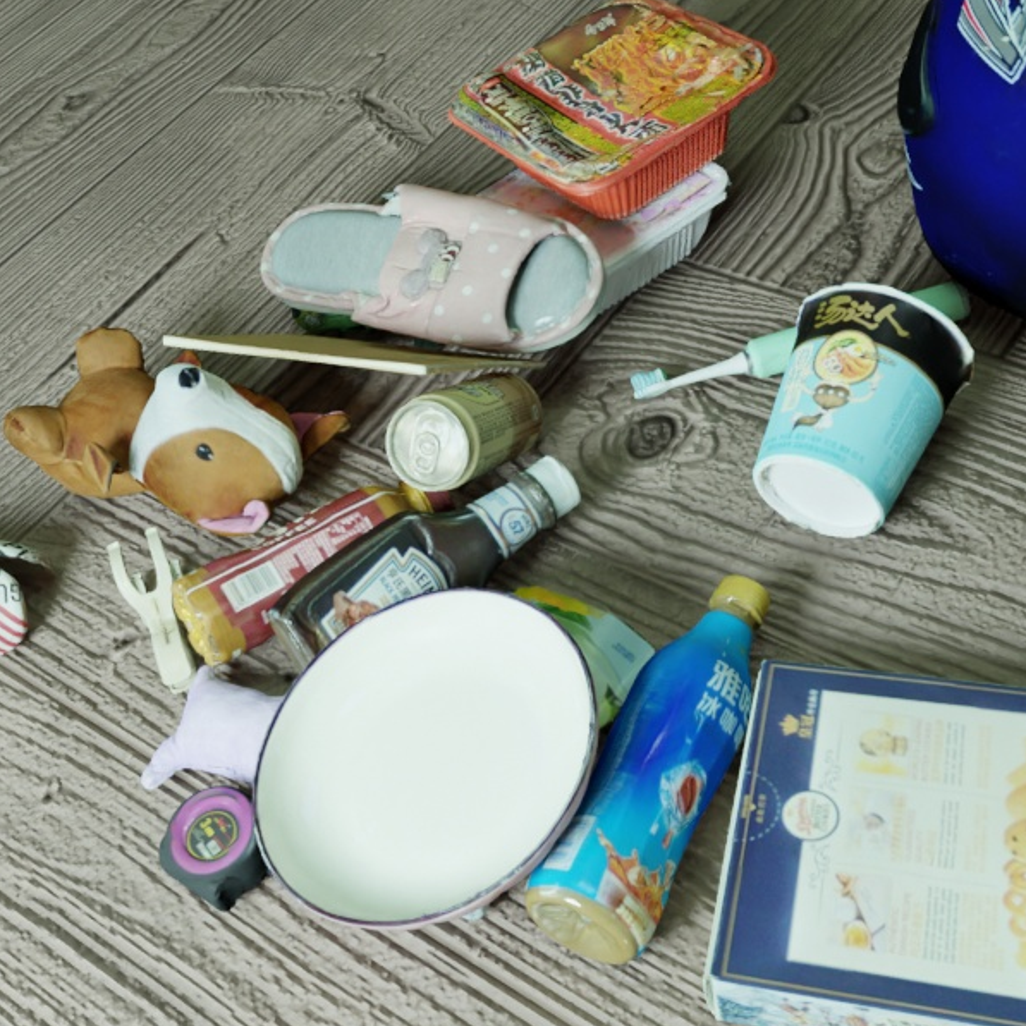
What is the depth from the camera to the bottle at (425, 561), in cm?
92.4
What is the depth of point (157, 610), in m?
0.943
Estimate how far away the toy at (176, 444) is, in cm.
102.5
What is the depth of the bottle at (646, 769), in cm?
81.4
